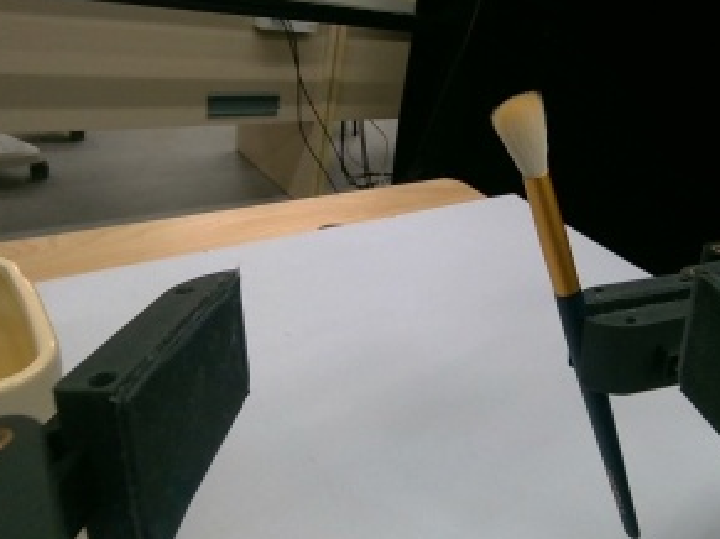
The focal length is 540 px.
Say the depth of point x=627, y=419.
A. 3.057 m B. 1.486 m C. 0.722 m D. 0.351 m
D

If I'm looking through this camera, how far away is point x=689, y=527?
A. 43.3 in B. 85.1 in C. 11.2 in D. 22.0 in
C

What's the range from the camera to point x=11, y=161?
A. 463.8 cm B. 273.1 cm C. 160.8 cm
C

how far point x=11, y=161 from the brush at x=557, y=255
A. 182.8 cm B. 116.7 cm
A

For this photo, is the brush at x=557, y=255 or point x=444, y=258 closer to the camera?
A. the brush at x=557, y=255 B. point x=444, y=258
A

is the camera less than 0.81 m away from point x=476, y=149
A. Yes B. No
B

